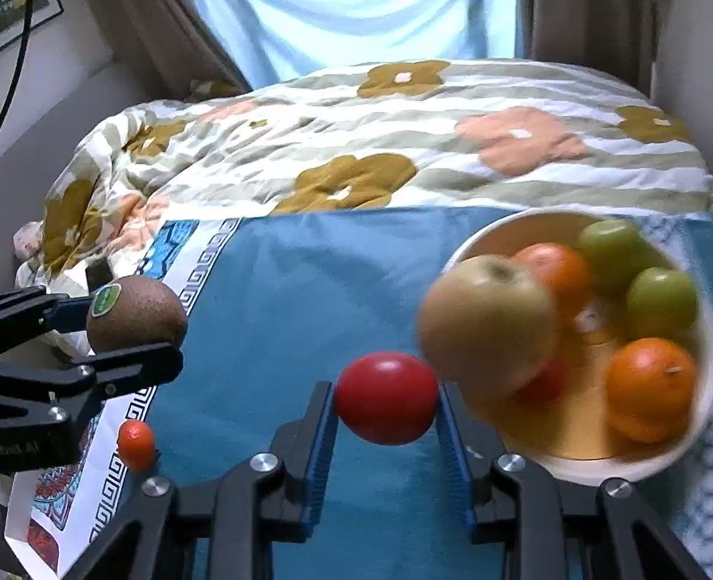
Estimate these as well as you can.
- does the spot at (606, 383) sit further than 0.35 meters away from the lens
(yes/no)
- no
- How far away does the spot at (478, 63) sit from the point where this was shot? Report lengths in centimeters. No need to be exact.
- That's 91 centimeters.
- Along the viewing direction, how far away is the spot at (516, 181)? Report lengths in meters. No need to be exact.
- It's about 0.62 meters away.
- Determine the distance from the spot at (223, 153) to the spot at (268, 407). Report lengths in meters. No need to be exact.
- 0.90 meters or so.
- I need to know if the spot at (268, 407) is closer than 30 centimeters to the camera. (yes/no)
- yes
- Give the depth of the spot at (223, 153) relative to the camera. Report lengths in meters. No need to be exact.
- I'd estimate 0.94 meters.
